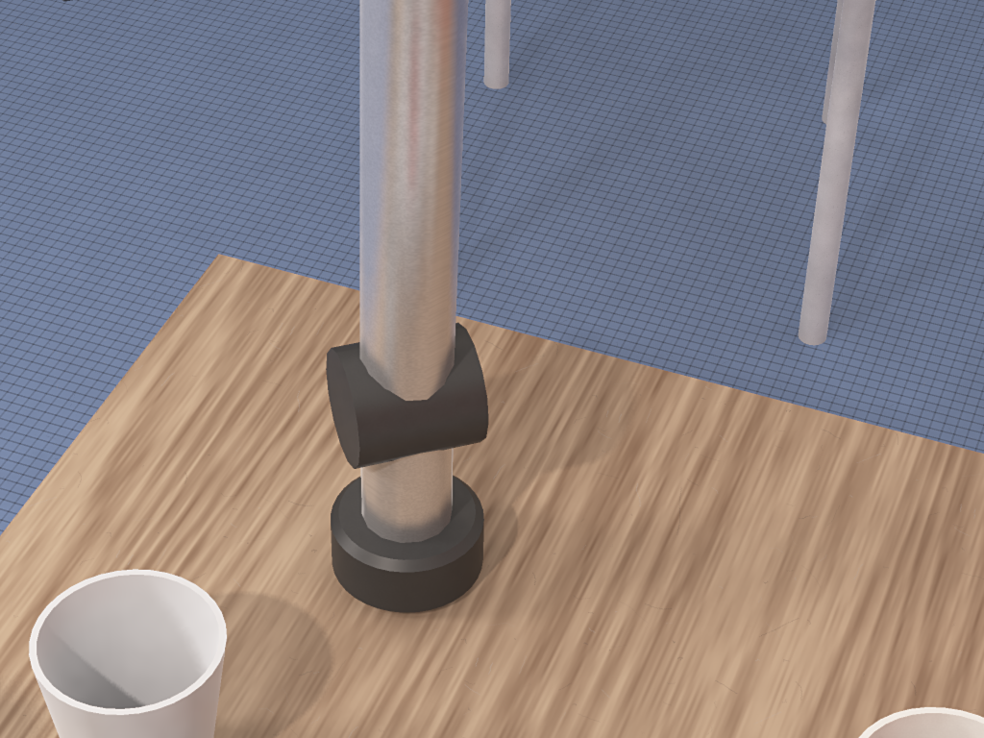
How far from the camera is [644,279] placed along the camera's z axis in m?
2.394

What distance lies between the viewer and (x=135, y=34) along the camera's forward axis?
271.9cm

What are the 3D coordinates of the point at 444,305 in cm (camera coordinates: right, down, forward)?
(-2.0, -2.7, 100.6)

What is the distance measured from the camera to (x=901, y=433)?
1.212m

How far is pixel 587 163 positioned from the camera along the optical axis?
8.344ft

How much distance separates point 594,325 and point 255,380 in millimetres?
1127

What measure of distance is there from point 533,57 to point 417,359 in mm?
1716

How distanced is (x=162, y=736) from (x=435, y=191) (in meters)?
0.250

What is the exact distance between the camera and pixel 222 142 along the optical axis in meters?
2.560

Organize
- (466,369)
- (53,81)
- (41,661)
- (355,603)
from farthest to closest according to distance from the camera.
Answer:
1. (53,81)
2. (355,603)
3. (466,369)
4. (41,661)

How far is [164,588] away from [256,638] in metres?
0.097

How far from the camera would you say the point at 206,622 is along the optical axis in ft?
3.287

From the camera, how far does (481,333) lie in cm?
126.6

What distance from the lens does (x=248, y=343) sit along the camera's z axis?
1.256 metres

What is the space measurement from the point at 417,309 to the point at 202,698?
185mm

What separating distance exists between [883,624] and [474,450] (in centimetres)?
22.6

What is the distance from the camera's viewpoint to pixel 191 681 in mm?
1028

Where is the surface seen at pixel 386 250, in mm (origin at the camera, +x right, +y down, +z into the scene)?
(-44, -49, 978)

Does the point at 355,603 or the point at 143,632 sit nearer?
the point at 143,632

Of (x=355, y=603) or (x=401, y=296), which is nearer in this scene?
(x=401, y=296)

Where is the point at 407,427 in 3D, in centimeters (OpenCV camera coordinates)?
(-3.7, 2.6, 104.0)

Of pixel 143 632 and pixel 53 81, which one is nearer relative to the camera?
pixel 143 632

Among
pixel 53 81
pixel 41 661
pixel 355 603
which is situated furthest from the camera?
pixel 53 81
